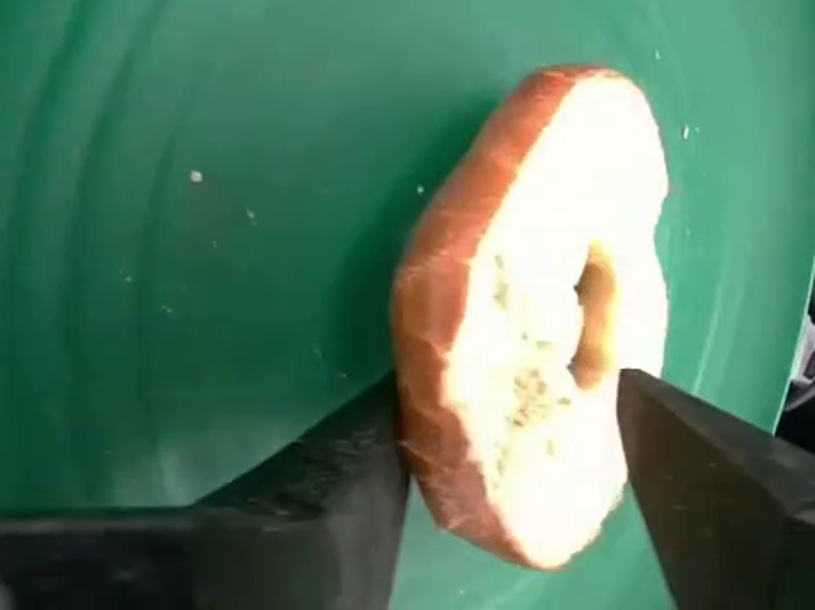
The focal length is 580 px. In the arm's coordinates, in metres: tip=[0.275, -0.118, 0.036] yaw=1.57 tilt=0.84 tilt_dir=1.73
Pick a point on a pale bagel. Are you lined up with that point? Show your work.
Pale bagel: pixel (540, 309)
Going straight down, the gripper lands at: (518, 396)
Gap right in the image: about -0.001 m
Gap up in the image: about 0.018 m
Image right, in the arm's axes = (cos(yaw), sin(yaw)) = (cos(1.57), sin(1.57)) = (0.001, 1.000)
Image up, in the arm's axes = (-sin(yaw), cos(yaw)) = (-1.000, 0.001)
Move = gap right * image right + gap up * image up = -0.001 * (0.001, 1.000) + 0.018 * (-1.000, 0.001) = (-0.018, -0.001) m
Goal = tip + move = (0.275, -0.118) + (-0.018, -0.001) = (0.257, -0.119) m
Length of the move = sqrt((-0.018)^2 + (-0.001)^2) = 0.018 m
Lined up (within 0.02 m)? 0.018 < 0.02, so yes
